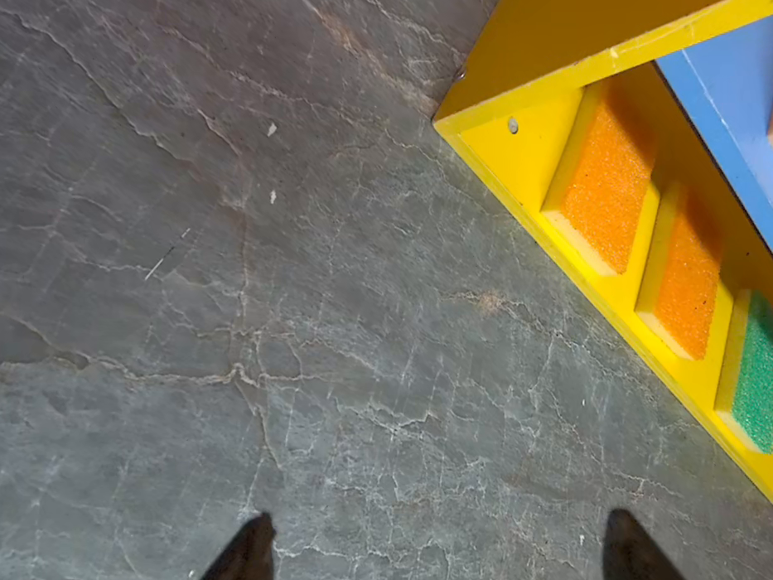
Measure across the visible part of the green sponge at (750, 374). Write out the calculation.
Actual size: about 12.6 cm
Edge pixels: (744, 442), (758, 292)
Apparent size = sqrt((758 - 744)^2 + (442 - 292)^2) = 151 px
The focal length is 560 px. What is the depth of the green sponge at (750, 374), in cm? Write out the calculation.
Distance from the camera = focal length * actual size / apparent size = 560 * 12.6 / 151 = 46.7 cm
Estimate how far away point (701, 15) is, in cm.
20.1
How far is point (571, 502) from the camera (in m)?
0.362
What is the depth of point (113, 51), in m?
0.220
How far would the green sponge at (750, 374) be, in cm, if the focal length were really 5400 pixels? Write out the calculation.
Distance from the camera = focal length * actual size / apparent size = 5400 * 12.6 / 151 = 450.6 cm
